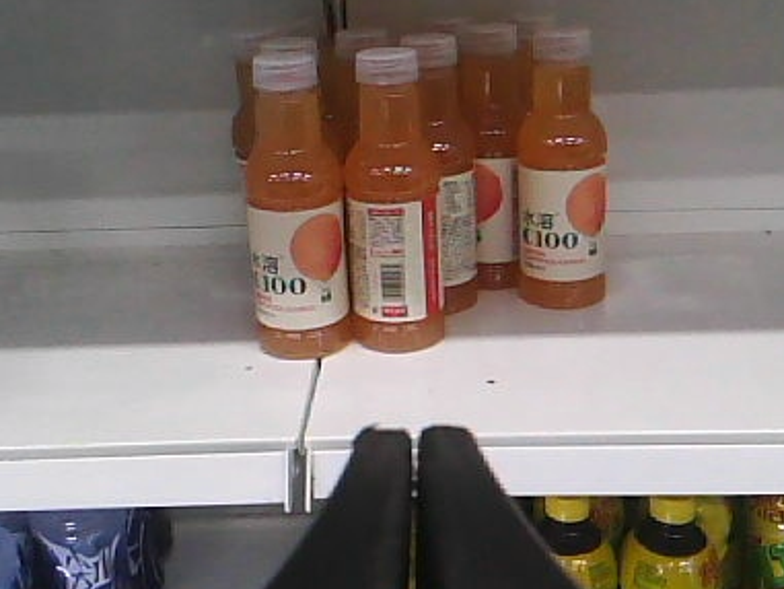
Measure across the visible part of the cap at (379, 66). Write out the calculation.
Real span ≈ 3.7 cm
Edges: (357, 66), (416, 66)
Apparent span = 416 - 357 = 59 px
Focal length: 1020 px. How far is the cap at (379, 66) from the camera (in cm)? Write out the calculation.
Depth = focal length × real span / apparent span = 1020 × 3.7 / 59 = 64.0 cm
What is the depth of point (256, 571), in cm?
93.9
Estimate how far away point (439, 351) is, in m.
0.68
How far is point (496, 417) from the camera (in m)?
0.60
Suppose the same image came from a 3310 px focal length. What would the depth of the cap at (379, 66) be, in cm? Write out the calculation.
Depth = focal length × real span / apparent span = 3310 × 3.7 / 59 = 207.6 cm
